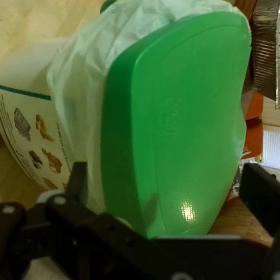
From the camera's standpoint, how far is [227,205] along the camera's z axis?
53.3 centimetres

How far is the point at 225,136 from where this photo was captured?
28.8 cm

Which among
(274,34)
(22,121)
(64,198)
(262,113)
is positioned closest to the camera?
(64,198)

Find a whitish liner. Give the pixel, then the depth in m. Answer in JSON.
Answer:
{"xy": [83, 97], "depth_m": 0.188}

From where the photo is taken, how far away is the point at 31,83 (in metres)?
0.232

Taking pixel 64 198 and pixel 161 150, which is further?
pixel 161 150

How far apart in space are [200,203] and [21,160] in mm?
198

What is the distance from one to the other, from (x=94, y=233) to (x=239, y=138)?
28.5 centimetres

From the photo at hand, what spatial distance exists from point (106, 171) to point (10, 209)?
99 millimetres

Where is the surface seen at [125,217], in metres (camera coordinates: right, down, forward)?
(-0.011, 0.059, 0.214)

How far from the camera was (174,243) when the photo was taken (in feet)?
0.312

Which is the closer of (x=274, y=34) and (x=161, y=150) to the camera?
(x=161, y=150)

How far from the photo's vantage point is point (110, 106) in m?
0.175

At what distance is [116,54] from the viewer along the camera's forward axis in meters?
0.174

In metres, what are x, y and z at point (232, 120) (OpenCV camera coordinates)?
(0.090, -0.019, 0.294)

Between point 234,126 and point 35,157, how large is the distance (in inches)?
8.10

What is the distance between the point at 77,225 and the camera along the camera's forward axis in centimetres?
9.2

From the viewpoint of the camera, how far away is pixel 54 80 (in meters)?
0.201
